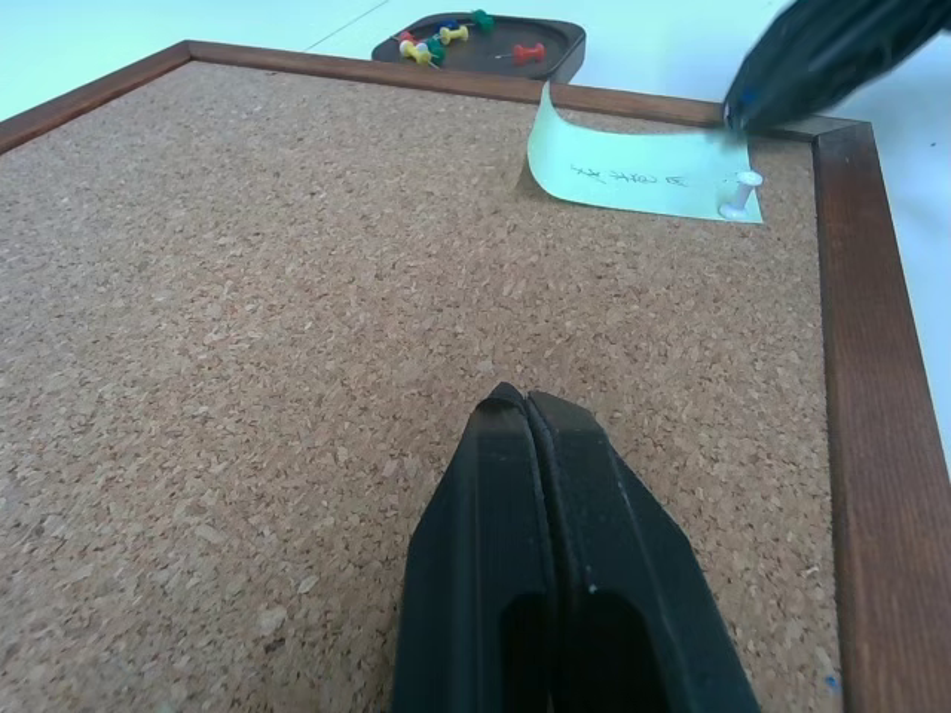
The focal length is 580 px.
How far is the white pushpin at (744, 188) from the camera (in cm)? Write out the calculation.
Physical span ~ 1.4 cm
Endpoints: (728, 219), (754, 171)
Apparent span = sqrt((754 - 728)**2 + (219 - 171)**2) = 55 px
Depth = focal length * physical span / apparent span = 580 * 1.4 / 55 = 14.8 cm
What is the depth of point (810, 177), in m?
0.176
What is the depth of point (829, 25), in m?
0.166
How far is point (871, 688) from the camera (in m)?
0.077
